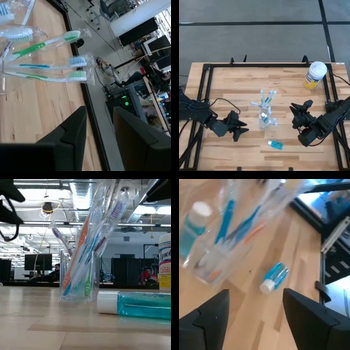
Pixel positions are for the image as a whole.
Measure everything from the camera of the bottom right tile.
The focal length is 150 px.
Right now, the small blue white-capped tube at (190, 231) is 0.14 metres from the gripper tips.
